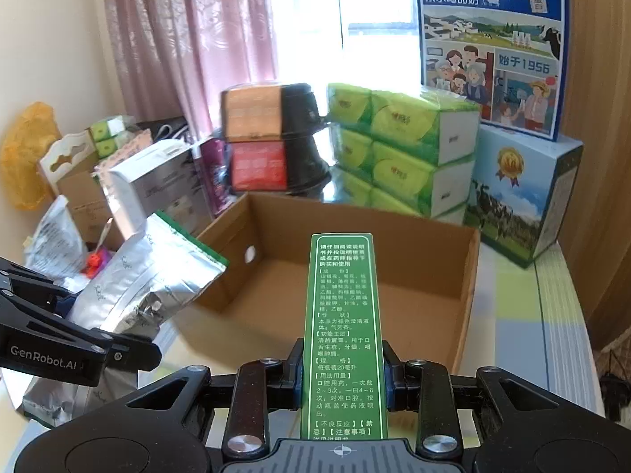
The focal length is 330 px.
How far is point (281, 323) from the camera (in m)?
0.447
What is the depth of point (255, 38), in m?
1.141
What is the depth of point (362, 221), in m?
0.426
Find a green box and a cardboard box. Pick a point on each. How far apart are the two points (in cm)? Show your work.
Green box: pixel (343, 338), depth ≈ 11.2 cm
Cardboard box: pixel (524, 177), depth ≈ 41.1 cm
Offset in the image plane ≈ 30.0 cm
Depth offset = 41.1 - 11.2 = 29.9 cm
Total distance = √(offset in the image plane² + depth offset²) = √(30.0² + 29.9²) = 42.4 cm
